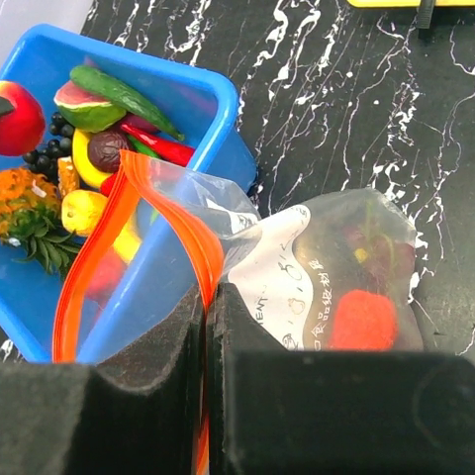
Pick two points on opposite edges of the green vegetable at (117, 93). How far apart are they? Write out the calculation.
True span ≈ 13.5 cm
Edge pixels: (73, 69), (170, 121)
Apparent span = sqrt((170 - 73)^2 + (121 - 69)^2) = 110 px
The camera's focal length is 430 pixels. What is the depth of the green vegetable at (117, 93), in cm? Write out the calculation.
Depth = focal length * true span / apparent span = 430 * 13.5 / 110 = 52.8 cm
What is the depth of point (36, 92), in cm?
58.8
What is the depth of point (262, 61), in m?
0.517
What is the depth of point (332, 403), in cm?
3.2
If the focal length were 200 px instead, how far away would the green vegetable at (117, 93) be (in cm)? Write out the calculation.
Depth = focal length * true span / apparent span = 200 * 13.5 / 110 = 24.5 cm
